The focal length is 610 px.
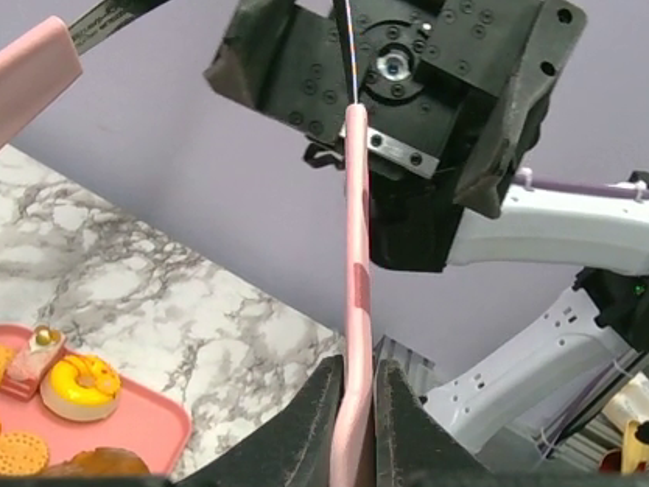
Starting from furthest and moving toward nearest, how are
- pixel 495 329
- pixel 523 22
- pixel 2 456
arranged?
pixel 495 329
pixel 2 456
pixel 523 22

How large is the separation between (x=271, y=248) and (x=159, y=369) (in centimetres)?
27.0

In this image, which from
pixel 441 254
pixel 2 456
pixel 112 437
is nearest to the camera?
pixel 441 254

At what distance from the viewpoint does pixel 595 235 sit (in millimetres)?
441

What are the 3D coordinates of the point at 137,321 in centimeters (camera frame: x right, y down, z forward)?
(-21.5, 9.1, 72.7)

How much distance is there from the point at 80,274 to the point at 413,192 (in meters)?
0.506

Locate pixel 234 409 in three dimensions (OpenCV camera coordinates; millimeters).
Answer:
(-101, 187, 686)

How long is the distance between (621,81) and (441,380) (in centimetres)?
48.3

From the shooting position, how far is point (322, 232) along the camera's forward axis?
2.846 ft

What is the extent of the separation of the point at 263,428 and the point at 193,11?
30.23 inches

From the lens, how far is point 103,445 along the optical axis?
57.3cm

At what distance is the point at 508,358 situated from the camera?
55.6 cm

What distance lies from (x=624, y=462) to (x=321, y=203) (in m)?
0.610

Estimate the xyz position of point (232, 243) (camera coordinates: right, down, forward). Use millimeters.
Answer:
(-131, 2, 907)

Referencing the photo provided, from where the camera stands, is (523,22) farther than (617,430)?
No

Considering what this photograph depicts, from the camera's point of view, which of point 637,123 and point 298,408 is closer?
point 298,408

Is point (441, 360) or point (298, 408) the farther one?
point (441, 360)

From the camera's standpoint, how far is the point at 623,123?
70.7cm

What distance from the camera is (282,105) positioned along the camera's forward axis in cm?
28.1

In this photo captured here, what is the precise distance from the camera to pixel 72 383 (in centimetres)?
58.2

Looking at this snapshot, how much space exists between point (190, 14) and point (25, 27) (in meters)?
0.229

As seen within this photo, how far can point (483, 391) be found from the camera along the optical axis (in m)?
0.560

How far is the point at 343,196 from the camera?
839 mm
